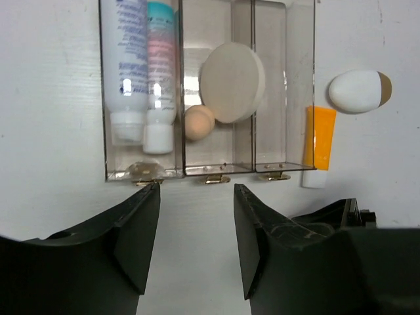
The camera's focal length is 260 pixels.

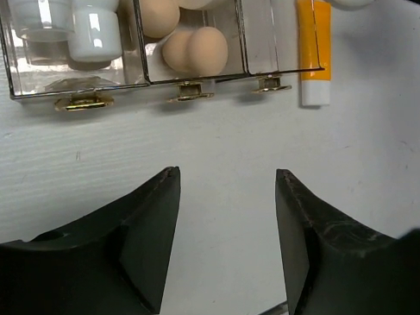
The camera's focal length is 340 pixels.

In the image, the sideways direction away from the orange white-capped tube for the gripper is left.
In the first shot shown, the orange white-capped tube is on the right.
